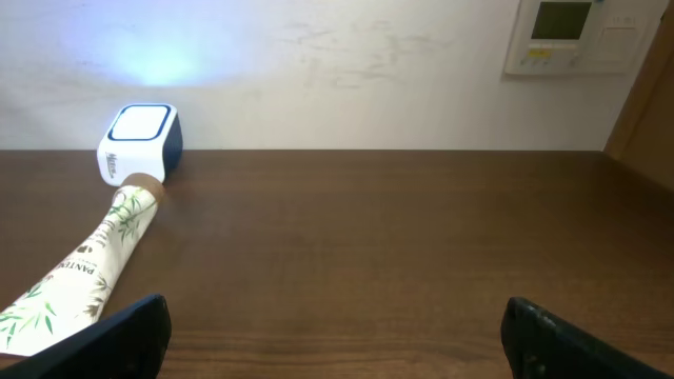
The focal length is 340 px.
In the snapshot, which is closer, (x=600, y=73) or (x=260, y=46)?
(x=260, y=46)

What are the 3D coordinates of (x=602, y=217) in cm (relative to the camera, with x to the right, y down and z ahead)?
(36.8, 4.0, 46.3)

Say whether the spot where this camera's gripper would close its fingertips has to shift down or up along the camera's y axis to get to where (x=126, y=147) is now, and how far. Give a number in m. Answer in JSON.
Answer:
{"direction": "up", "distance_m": 0.091}

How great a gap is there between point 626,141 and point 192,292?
2.553ft

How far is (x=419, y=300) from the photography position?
32.3cm

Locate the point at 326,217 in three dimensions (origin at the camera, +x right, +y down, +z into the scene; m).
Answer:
(-0.009, 0.038, 0.443)

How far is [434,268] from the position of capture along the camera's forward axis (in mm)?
362

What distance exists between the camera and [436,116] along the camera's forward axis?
2.056ft

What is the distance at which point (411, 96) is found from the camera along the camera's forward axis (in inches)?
23.82

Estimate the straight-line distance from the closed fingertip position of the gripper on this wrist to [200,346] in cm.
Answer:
22.8

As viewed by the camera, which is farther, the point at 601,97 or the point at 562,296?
the point at 601,97

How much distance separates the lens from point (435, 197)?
49.7 centimetres

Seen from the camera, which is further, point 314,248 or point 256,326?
point 314,248

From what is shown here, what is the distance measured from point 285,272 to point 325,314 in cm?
6.8

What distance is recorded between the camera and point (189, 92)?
579mm

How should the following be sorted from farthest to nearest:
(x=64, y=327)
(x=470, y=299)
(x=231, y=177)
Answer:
(x=231, y=177) > (x=470, y=299) > (x=64, y=327)

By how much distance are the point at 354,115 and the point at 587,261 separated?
40.3cm

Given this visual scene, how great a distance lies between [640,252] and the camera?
40.0cm

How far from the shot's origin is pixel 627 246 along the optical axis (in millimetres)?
407

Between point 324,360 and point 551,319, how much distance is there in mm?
225

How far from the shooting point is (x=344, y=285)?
337mm

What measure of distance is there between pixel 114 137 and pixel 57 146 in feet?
0.733

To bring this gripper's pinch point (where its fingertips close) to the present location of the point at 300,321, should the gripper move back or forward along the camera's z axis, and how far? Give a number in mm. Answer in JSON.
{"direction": "forward", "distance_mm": 203}

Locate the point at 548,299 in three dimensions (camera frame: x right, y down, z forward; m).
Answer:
(0.208, 0.108, 0.329)

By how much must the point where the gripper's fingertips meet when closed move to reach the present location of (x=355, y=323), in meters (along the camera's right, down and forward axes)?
(0.019, 0.083, 0.203)

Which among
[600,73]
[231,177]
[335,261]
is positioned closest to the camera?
[335,261]

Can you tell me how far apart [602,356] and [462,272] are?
316 mm
